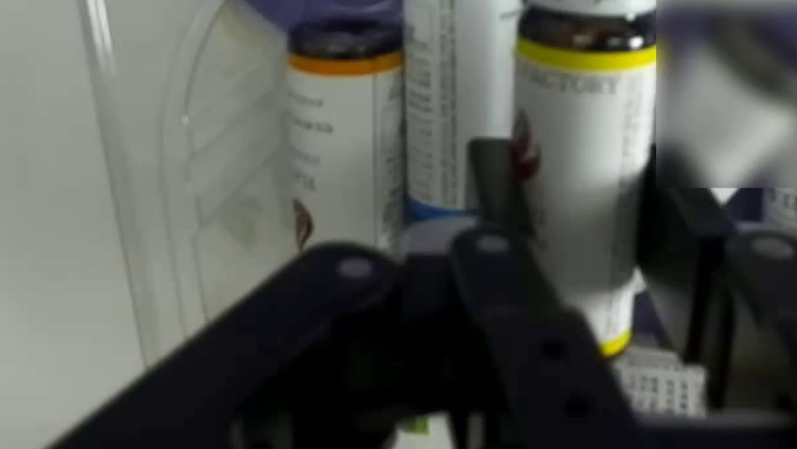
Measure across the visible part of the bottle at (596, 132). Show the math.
Real span ≈ 2.2 cm
Edges: (514, 127), (651, 136)
Apparent span = √((651 − 514)² + (136 − 127)²) = 137 px
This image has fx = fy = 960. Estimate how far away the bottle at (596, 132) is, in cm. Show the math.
Depth = focal length × real span / apparent span = 960 × 2.2 / 137 = 15.4 cm
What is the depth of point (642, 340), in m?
0.200
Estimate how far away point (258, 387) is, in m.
0.097
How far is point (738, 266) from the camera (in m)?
0.124
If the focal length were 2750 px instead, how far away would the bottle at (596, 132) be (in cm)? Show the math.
Depth = focal length × real span / apparent span = 2750 × 2.2 / 137 = 44.2 cm
